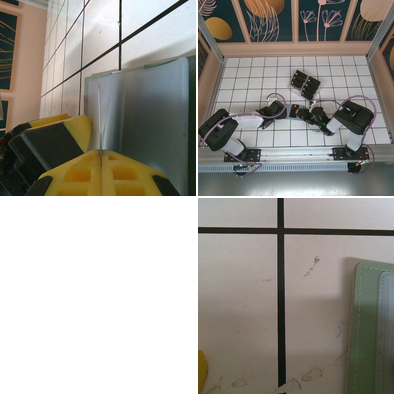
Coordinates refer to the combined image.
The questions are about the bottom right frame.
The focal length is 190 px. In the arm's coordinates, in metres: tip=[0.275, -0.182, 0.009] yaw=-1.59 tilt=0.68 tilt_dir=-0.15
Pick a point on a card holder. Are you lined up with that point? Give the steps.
Card holder: at (364, 334)
Spot straight below the gripper: (299, 359)
Error right in the picture ≈ 0.033 m
Error up in the picture ≈ 0.013 m
Picture right, in the arm's axes = (cos(yaw), sin(yaw)) = (cos(-1.59), sin(-1.59)) = (-0.019, -1.000)
Picture up, in the arm's axes = (-sin(yaw), cos(yaw)) = (1.000, -0.019)
Move = error right × picture right + error up × picture up = 0.033 × (-0.019, -1.000) + 0.013 × (1.000, -0.019) = (0.012, -0.033) m
Goal = tip + move = (0.275, -0.182) + (0.012, -0.033) = (0.287, -0.215) m
Length of the move = √(0.012² + (-0.033)²) = 0.035 m
Lined up (within 0.02 m)? 0.035 ≥ 0.02, so no
